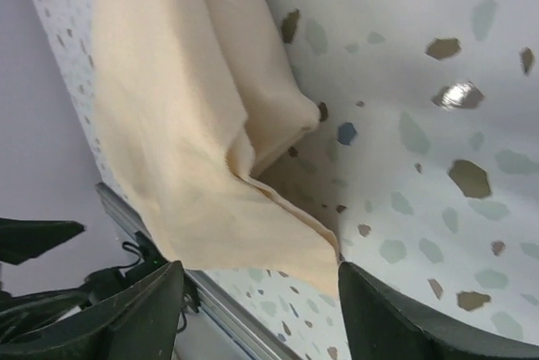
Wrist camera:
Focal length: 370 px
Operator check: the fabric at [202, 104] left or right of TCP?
left
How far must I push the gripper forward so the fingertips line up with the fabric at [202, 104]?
Roughly 7.0 centimetres.
